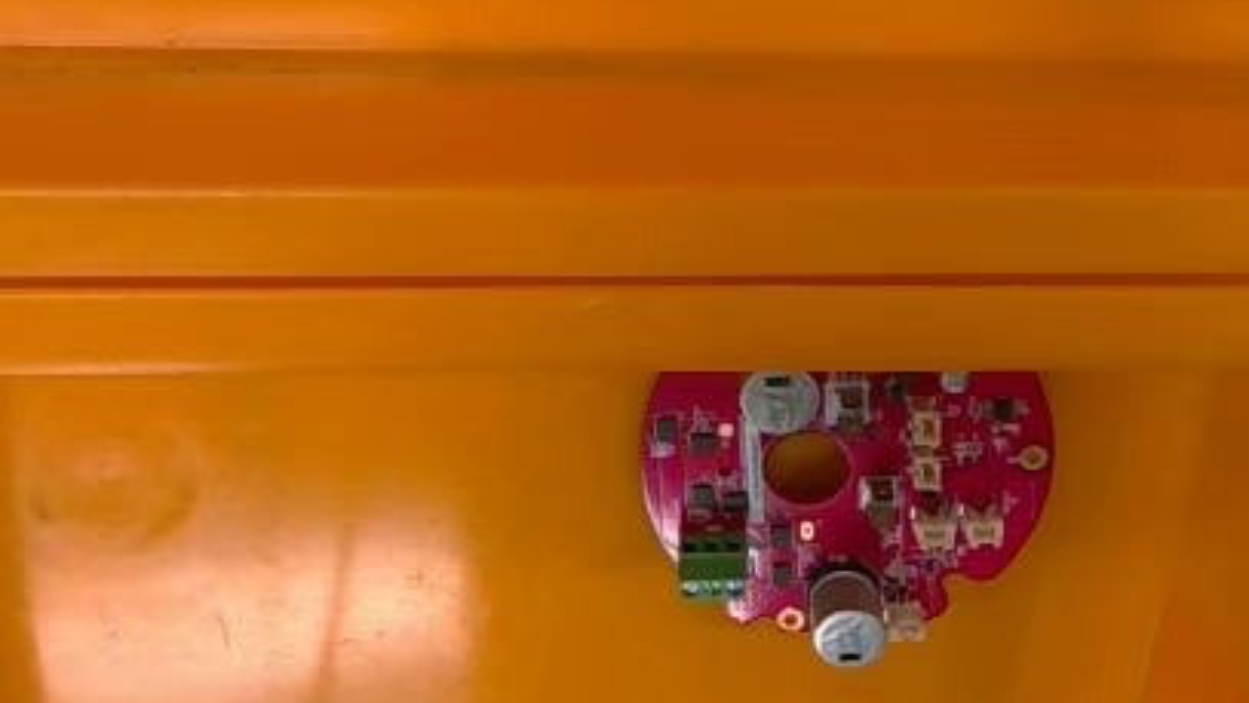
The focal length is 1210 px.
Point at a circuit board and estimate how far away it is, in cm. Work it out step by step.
Location: (912, 486)
Opposite edges: (649, 504), (1044, 504)
Span in the image = 1044 − 649 = 395 px
Physical span ≈ 8.9 cm
Distance = focal length × physical span / span in the image = 1210 × 8.9 / 395 = 27.3 cm
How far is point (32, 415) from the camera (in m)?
0.261
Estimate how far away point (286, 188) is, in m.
0.180
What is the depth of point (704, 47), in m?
0.243
